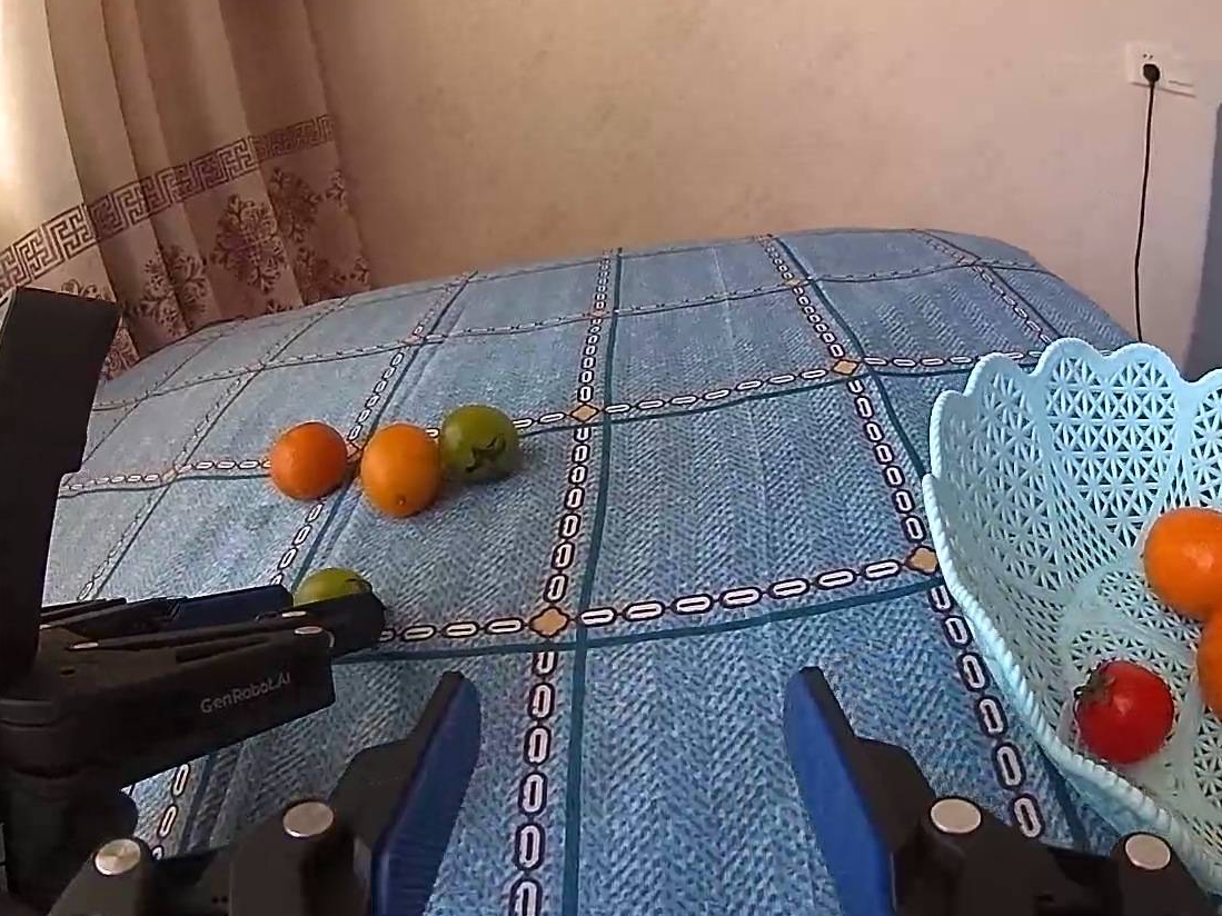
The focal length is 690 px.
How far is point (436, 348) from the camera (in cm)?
40.9
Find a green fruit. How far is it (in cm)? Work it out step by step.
Pixel: (480, 445)
Edge pixels: (439, 443), (517, 443)
Span in the image = 517 - 439 = 78 px
True span ~ 3.3 cm
Distance = focal length * true span / span in the image = 690 * 3.3 / 78 = 29.2 cm
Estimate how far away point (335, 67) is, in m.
0.93
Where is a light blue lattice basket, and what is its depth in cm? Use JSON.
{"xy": [1055, 465], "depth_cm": 19.8}
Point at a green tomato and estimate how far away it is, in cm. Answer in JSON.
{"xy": [319, 585], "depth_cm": 21.5}
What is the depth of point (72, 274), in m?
0.48
